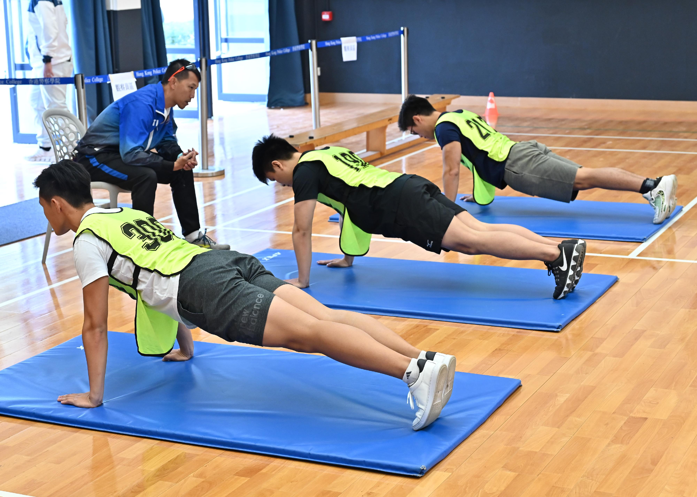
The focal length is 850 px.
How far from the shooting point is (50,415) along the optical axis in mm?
2631

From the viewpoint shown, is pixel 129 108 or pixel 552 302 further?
pixel 129 108

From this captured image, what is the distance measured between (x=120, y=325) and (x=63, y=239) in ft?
5.57

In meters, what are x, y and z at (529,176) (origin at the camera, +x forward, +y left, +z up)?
(4.77, -1.01, 0.40)

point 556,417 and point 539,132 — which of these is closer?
point 556,417

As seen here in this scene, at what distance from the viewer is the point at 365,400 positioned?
8.67 feet

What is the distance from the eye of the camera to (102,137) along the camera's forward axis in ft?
14.6

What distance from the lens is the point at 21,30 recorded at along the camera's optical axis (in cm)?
790

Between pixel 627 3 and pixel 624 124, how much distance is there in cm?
158

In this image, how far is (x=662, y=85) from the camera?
9328 millimetres

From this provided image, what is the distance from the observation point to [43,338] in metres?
3.40

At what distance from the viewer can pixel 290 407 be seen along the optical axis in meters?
2.62

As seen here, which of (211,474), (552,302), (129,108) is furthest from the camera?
(129,108)

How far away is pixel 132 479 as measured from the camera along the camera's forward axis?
2.29 m

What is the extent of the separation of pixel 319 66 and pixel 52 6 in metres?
4.56

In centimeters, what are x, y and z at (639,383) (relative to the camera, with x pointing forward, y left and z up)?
(280, -96, -44)

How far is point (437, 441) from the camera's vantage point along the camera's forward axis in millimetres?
2373

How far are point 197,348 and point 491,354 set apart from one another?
1085mm

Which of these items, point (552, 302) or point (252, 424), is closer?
point (252, 424)

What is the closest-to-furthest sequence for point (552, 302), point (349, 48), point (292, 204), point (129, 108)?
point (552, 302)
point (129, 108)
point (292, 204)
point (349, 48)

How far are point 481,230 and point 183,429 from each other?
1.65m

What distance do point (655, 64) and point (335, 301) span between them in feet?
22.9

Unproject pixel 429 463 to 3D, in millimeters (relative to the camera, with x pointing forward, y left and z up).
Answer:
(2258, -214, -570)
